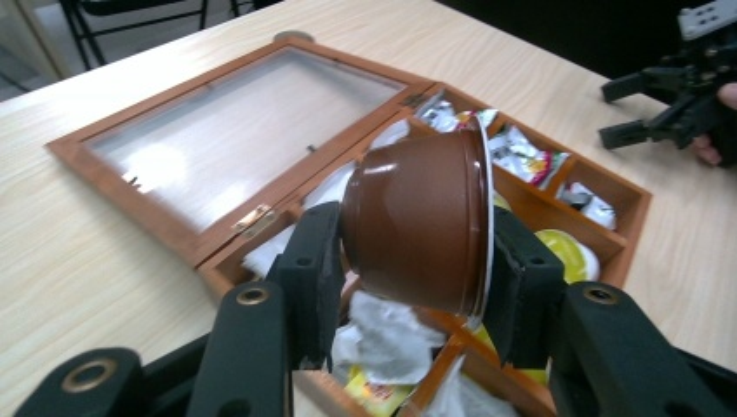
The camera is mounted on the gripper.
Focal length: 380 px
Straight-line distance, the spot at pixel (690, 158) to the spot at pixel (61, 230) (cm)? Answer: ~58.6 centimeters
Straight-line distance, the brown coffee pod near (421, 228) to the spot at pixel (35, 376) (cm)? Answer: ~24.4 centimeters
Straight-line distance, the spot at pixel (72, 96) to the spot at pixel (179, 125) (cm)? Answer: ~11.7 centimeters
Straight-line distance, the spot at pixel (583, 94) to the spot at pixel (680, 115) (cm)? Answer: ~12.5 centimeters
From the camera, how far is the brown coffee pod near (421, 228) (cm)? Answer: Maybe 8.4 centimeters.
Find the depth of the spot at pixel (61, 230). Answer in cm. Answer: That's 25.9 centimeters.
